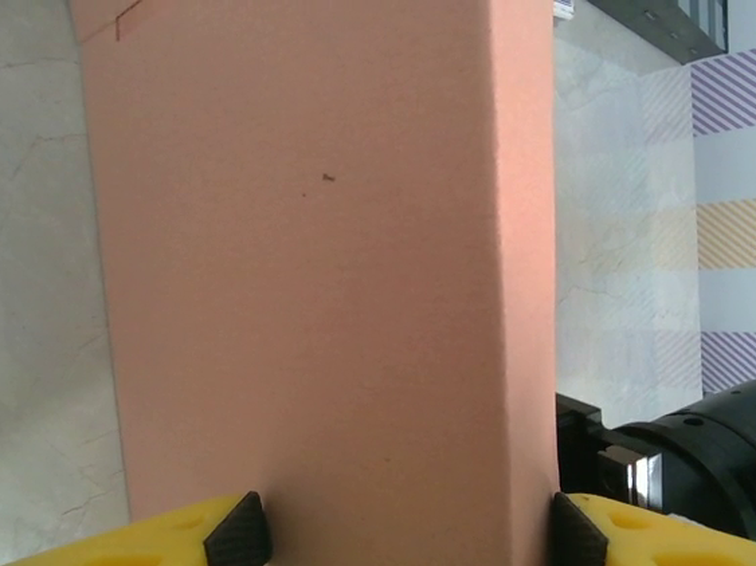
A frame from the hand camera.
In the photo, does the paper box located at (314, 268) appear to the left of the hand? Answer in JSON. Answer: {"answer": true}
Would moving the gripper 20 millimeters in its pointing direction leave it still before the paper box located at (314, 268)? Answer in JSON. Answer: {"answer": false}
